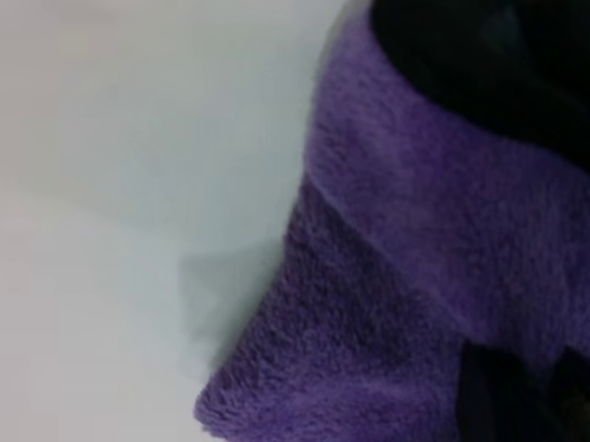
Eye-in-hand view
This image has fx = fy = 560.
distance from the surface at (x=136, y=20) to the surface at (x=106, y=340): 8.0cm
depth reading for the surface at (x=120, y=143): 12.4cm
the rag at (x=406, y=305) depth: 12.8cm
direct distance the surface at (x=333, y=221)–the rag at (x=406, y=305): 2.5cm
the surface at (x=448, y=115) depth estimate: 11.8cm
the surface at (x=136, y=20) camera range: 11.4cm
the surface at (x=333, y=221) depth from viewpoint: 12.8cm
